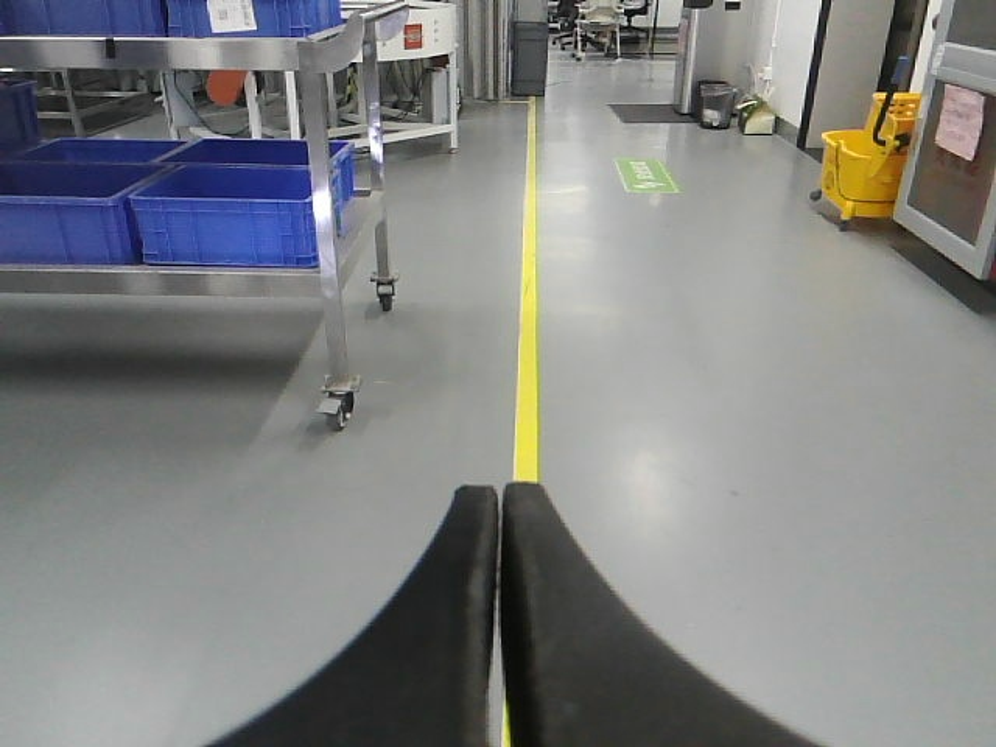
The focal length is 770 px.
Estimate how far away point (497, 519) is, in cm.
10.6
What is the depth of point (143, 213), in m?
1.756
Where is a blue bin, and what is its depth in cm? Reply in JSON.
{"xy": [243, 217], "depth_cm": 175.9}
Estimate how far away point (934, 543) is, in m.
1.525
